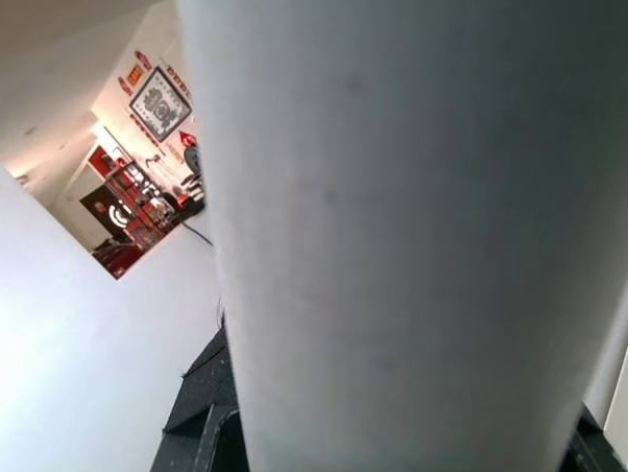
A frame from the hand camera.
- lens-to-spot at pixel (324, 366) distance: 5.4 cm
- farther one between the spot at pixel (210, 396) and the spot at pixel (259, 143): The spot at pixel (210, 396)
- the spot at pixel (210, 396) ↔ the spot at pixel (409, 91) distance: 5.4 cm
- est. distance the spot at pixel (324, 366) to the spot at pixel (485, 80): 3.7 cm
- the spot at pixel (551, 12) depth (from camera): 3.9 cm
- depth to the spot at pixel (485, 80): 4.1 cm
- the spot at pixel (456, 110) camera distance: 4.1 cm
